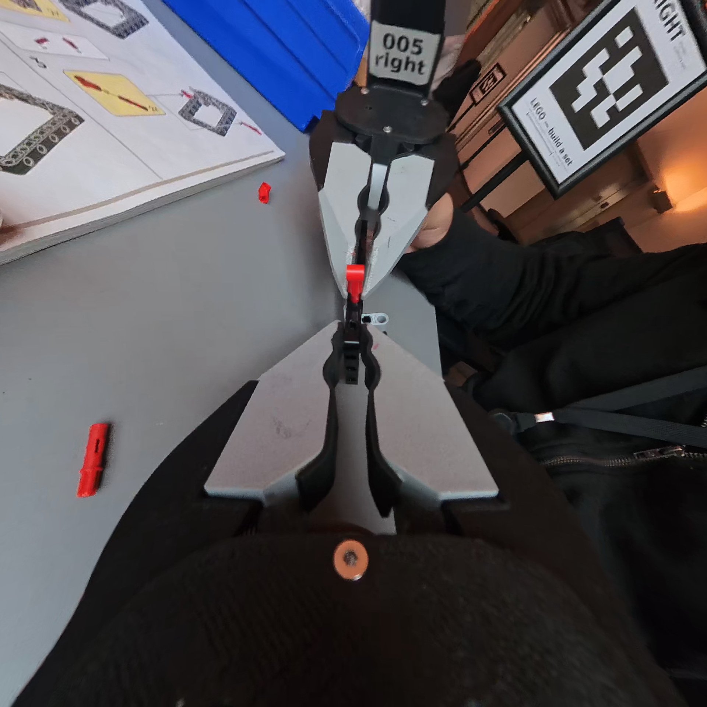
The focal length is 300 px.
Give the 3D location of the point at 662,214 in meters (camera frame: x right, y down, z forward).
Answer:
(4.100, -1.839, 3.935)

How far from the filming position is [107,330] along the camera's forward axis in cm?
12.5

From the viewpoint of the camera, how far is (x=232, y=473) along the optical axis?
0.068m

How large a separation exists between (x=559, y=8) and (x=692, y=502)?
703.2cm

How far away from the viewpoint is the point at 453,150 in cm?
18.5

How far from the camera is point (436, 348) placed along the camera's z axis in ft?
1.045

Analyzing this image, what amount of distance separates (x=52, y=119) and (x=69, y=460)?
0.167 m

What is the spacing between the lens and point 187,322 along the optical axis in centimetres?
14.9

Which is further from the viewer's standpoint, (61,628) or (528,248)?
(528,248)

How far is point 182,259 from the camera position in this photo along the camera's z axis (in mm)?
164

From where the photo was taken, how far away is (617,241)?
1.110 meters

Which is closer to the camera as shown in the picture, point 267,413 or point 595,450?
point 267,413

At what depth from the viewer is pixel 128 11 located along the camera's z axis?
0.227m

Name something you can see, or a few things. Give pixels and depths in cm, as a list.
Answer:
- grey table (191, 306): 15.5 cm
- open instruction booklet (115, 134): 16.7 cm
- long red pin (94, 459): 10.1 cm
- blue bin (298, 49): 28.8 cm

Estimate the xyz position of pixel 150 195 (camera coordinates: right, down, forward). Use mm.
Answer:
(-112, -87, 163)

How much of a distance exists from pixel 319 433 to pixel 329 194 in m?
0.138

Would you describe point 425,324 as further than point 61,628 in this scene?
Yes

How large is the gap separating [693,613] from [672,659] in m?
0.030
